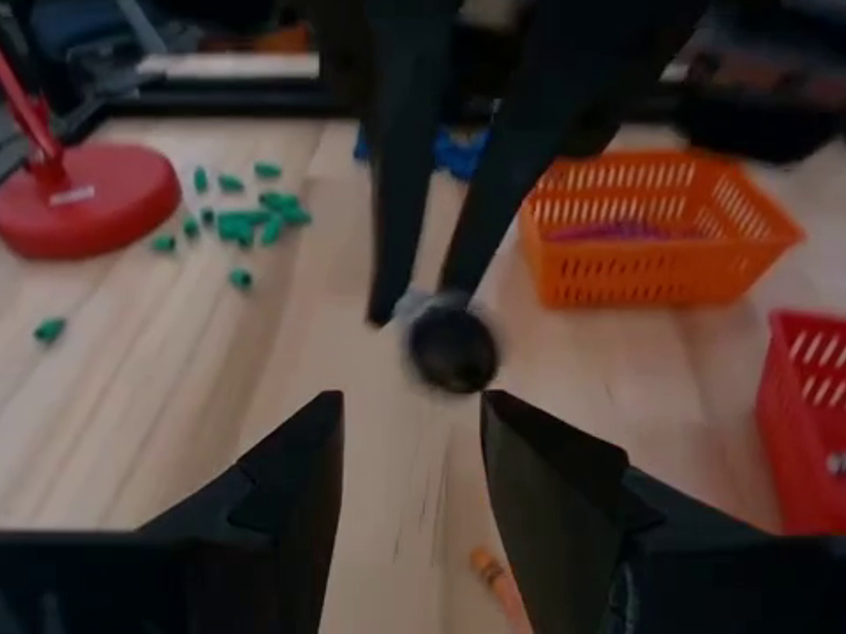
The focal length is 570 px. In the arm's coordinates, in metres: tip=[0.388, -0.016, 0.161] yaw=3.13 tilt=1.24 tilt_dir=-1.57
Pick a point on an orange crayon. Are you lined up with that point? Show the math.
Orange crayon: pixel (496, 582)
Spot straight below the gripper: (423, 421)
Offset right in the picture ≈ 0.036 m
Offset up in the picture ≈ 0.045 m (measured in the arm's xy plane; from this camera angle, the point appears below the landing spot)
Picture right, in the arm's axes = (cos(yaw), sin(yaw)) = (cos(3.13), sin(3.13)) = (-1.000, 0.012)
Picture up, in the arm's axes = (-sin(yaw), cos(yaw)) = (-0.012, -1.000)
Move = offset right * picture right + offset up * picture up = 0.036 * (-1.000, 0.012) + 0.045 * (-0.012, -1.000) = (-0.037, -0.045) m
Target = tip + move = (0.388, -0.016) + (-0.037, -0.045) = (0.351, -0.061) m
Length of the move = sqrt((-0.037)^2 + (-0.045)^2) = 0.058 m
Lined up (within 0.02 m)? 0.058 >= 0.02, so no
